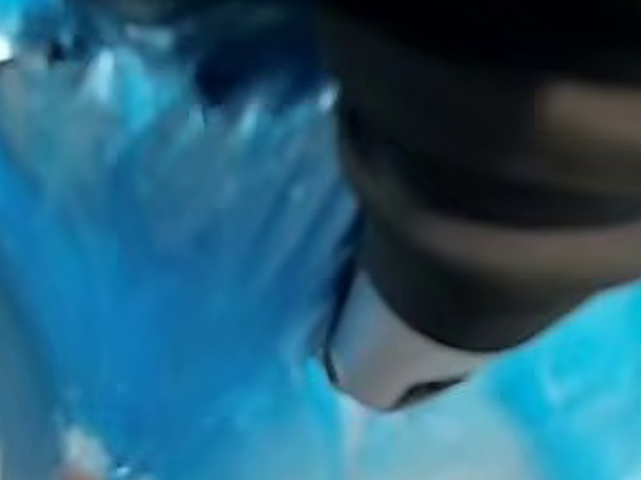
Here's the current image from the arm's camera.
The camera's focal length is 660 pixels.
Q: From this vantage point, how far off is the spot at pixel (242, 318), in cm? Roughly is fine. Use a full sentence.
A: From where the picture was taken, the spot at pixel (242, 318) is about 10 cm away.
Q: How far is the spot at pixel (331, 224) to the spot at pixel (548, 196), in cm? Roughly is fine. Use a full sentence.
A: A straight line from the spot at pixel (331, 224) to the spot at pixel (548, 196) would be 4 cm long.
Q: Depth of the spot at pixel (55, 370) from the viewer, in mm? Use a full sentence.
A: The estimated depth of the spot at pixel (55, 370) from the camera is 110 mm.
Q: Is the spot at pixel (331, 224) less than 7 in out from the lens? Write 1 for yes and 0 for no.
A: 1
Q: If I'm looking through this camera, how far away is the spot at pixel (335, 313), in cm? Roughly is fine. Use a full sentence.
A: From the viewpoint of this photo, the spot at pixel (335, 313) is 10 cm away.
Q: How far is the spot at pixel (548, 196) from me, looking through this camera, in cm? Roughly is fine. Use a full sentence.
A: The range from the camera to the spot at pixel (548, 196) is 6 cm.
